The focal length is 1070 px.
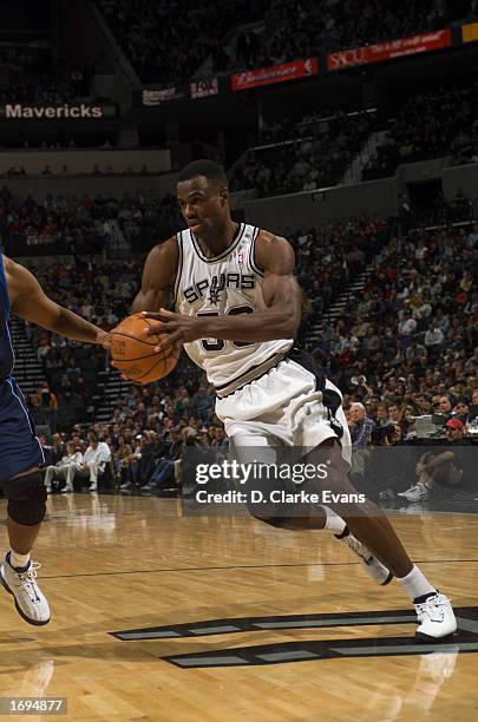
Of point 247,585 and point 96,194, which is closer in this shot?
point 247,585

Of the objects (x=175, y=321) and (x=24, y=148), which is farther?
(x=24, y=148)

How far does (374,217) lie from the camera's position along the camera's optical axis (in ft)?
86.5

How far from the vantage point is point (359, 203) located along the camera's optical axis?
27.2 m

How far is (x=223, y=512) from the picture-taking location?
13.4m

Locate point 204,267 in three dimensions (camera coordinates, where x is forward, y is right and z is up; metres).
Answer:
(5.16, -0.16, 0.45)

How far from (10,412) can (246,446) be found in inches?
43.2

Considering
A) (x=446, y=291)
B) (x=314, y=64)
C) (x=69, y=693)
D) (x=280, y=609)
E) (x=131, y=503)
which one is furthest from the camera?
(x=314, y=64)

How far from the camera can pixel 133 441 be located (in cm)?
1819

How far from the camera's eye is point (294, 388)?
199 inches

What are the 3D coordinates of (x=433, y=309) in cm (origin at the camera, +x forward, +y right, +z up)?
(1917, 348, 92)

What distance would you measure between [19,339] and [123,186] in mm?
8075

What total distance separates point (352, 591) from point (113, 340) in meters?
2.44

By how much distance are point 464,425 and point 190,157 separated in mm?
24021

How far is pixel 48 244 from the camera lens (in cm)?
3000

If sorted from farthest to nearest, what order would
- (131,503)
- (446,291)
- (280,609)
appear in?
(446,291), (131,503), (280,609)

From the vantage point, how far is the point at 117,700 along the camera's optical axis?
3.93 meters

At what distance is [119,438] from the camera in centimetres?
1873

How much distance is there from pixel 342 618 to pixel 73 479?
1397 centimetres

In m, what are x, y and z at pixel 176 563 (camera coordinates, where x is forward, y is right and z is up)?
(8.40, -0.49, -1.59)

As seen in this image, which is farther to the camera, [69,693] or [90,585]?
[90,585]

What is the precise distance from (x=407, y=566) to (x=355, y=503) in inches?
15.5

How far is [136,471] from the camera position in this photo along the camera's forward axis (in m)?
17.5
